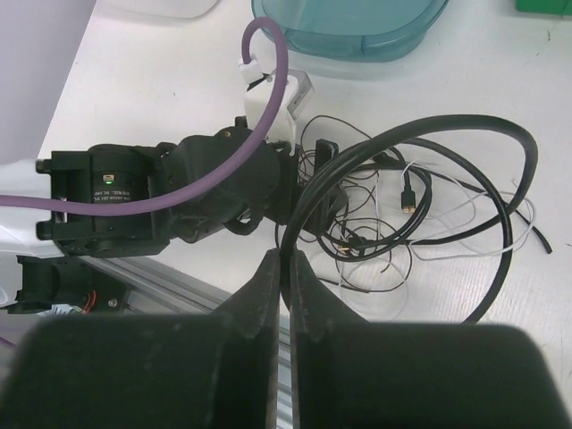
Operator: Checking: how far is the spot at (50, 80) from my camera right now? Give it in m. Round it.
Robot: 0.75 metres
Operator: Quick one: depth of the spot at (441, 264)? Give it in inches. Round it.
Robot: 16 inches
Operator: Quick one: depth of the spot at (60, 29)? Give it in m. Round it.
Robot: 0.74 metres
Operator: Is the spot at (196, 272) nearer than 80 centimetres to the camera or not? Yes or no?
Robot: yes
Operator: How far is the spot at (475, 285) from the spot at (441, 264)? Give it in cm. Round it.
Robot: 4 centimetres
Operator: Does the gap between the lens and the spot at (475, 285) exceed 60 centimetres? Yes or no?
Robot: no
